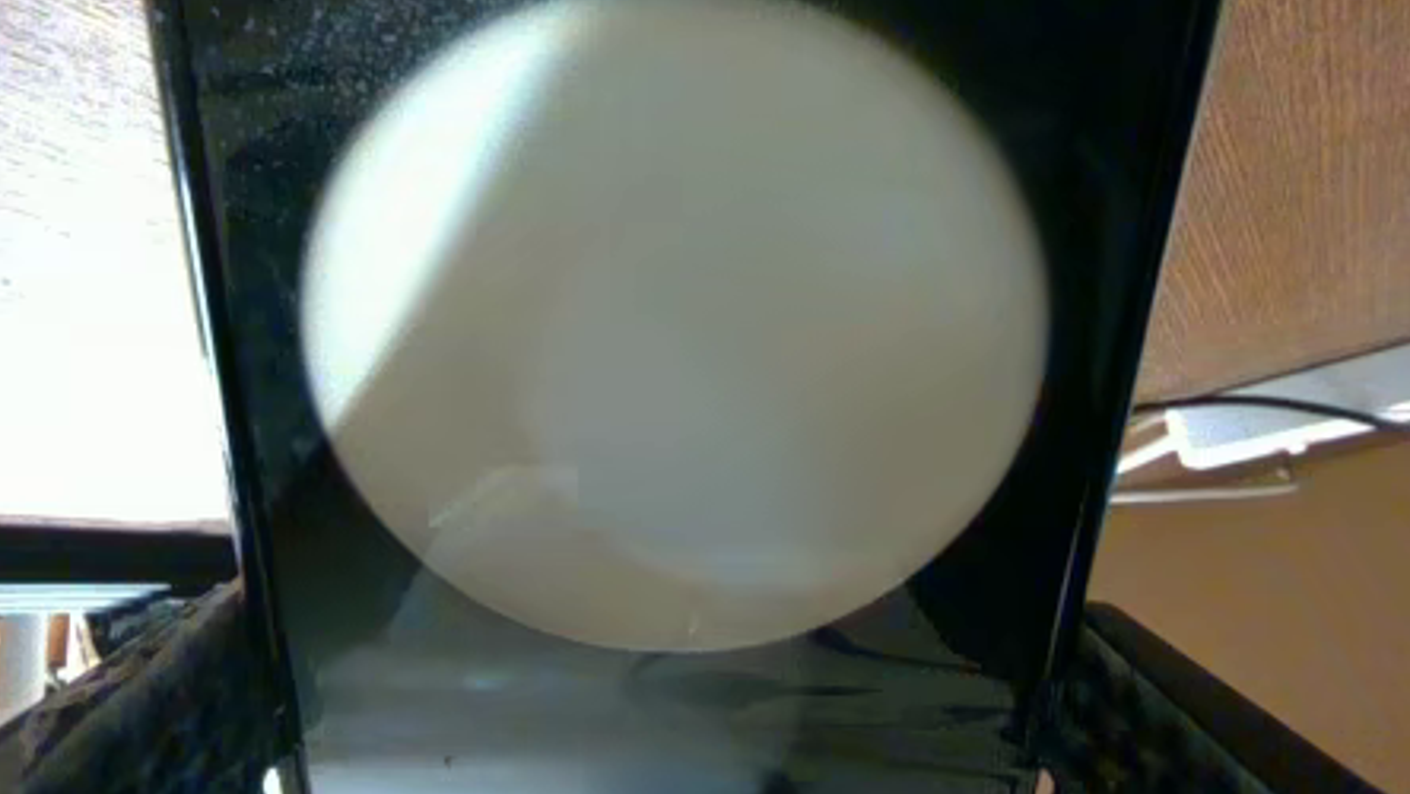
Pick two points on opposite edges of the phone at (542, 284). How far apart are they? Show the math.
Actual size: about 6.7 cm
Edges: (198, 284), (1154, 284)
Apparent size = 1154 - 198 = 956 px
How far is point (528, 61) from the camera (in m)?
0.065
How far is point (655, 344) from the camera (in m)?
0.073
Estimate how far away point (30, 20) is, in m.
0.131
